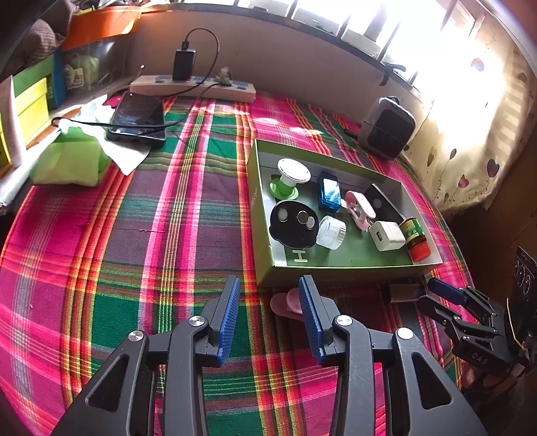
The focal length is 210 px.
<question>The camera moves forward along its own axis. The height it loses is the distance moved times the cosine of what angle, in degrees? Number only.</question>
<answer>43</answer>
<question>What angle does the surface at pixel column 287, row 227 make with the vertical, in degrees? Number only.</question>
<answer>60</answer>
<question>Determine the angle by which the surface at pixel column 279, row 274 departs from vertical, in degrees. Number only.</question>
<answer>1</answer>
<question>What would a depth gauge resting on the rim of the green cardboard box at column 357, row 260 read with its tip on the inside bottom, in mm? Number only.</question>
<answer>36</answer>
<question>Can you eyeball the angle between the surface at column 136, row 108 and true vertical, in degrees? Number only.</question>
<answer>70</answer>
